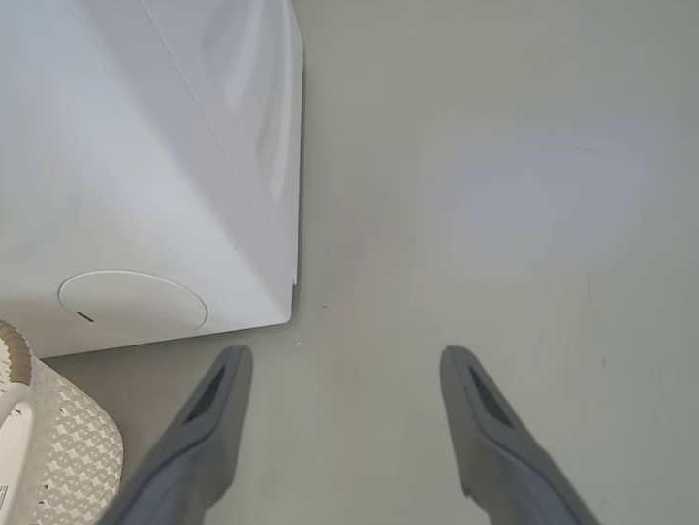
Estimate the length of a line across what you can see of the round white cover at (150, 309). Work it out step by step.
True span ≈ 10.6 cm
Edge pixels: (63, 282), (201, 326)
Span in pixels = √((201 − 63)² + (326 − 282)²) = 145 px
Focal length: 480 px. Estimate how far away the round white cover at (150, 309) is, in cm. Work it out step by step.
Depth = focal length × true span ÷ span in pixels = 480 × 10.6 ÷ 145 = 35.1 cm
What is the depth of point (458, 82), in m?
0.540
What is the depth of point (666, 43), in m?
0.491
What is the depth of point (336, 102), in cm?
57.2
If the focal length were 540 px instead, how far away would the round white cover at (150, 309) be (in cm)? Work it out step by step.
Depth = focal length × true span ÷ span in pixels = 540 × 10.6 ÷ 145 = 39.5 cm
